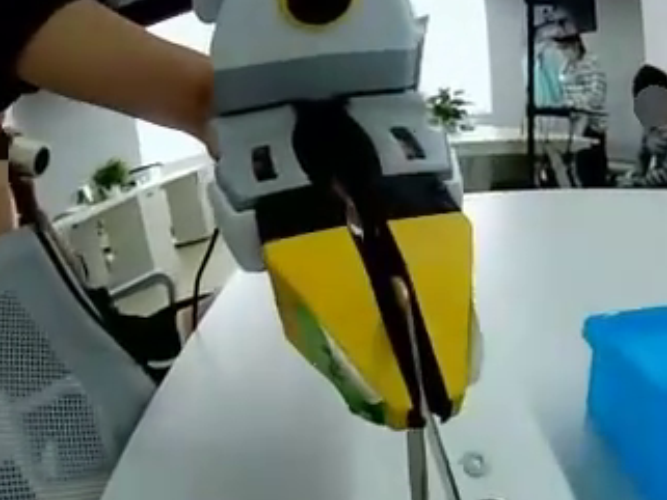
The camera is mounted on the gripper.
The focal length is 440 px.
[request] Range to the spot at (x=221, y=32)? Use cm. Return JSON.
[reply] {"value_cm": 14.6}
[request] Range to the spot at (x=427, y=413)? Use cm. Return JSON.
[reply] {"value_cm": 7.9}
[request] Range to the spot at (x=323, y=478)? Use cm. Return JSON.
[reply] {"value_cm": 18.9}
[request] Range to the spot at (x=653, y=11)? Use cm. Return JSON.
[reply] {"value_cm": 310.2}
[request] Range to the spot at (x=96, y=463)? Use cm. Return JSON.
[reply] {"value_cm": 24.0}
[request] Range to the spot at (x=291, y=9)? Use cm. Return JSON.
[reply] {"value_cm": 14.0}
